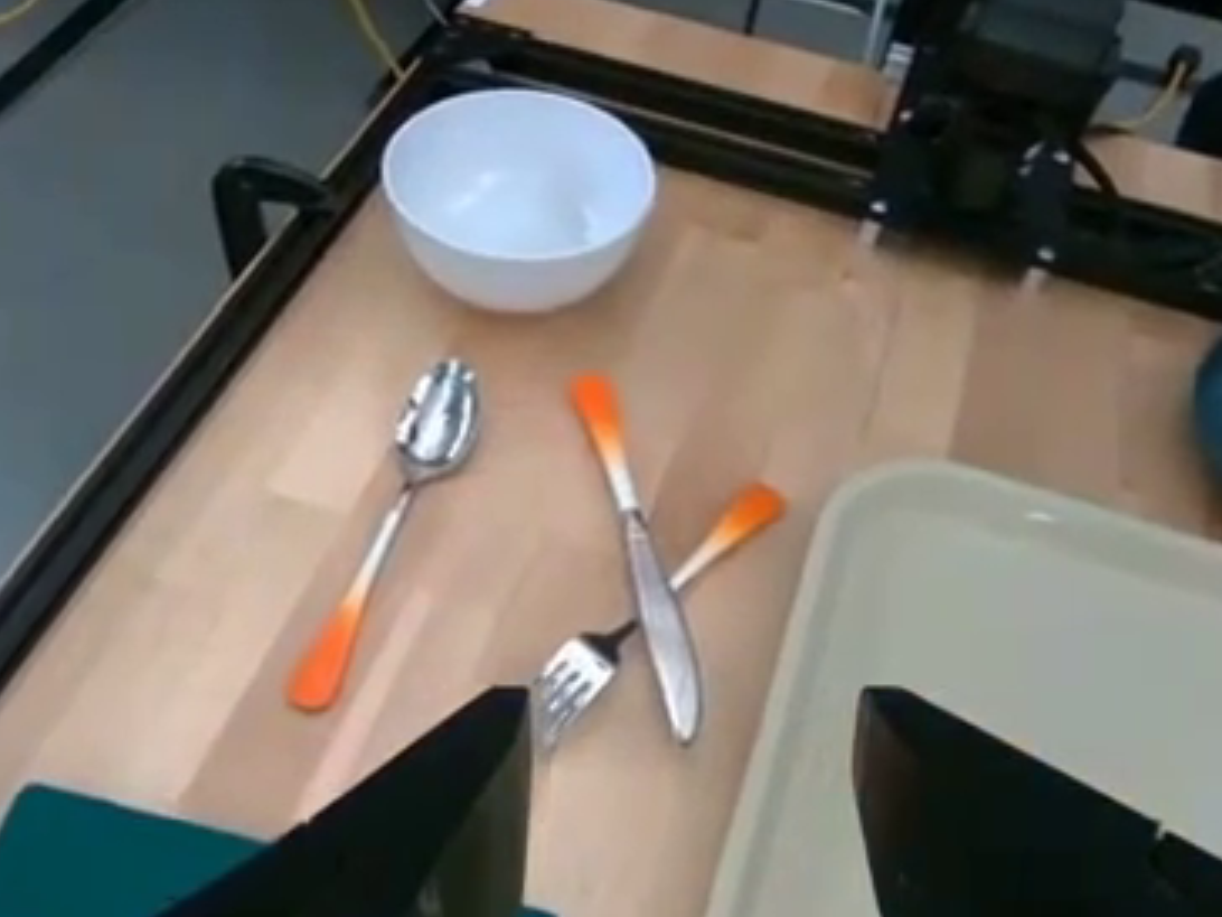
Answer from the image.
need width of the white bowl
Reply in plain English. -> Probably around 146mm.
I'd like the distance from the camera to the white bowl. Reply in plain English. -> Around 635mm.
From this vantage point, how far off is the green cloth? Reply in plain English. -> Roughly 435mm from the viewpoint.
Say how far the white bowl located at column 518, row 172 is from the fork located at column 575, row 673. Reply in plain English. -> My estimate is 313mm.
